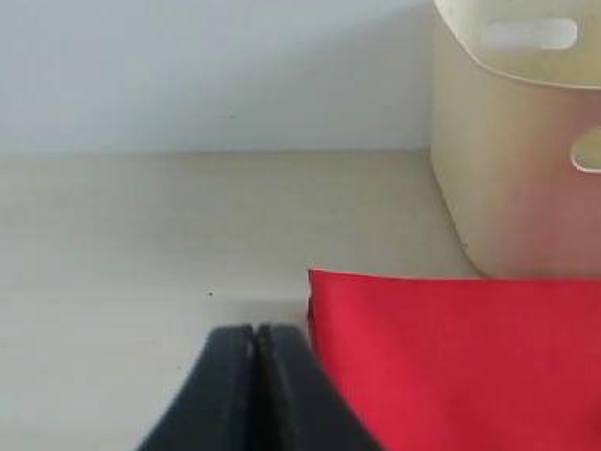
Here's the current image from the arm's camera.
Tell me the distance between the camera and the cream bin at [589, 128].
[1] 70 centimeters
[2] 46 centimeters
[2]

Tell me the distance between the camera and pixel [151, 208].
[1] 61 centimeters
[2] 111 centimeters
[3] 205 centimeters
[1]

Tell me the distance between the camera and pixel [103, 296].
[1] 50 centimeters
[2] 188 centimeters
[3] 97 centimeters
[1]

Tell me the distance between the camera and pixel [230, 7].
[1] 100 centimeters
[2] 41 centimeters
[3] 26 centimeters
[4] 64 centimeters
[4]

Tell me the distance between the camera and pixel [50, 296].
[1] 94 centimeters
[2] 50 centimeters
[2]

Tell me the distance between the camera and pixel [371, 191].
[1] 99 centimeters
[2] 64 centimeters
[2]

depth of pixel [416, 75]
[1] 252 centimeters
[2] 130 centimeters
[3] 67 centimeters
[3]

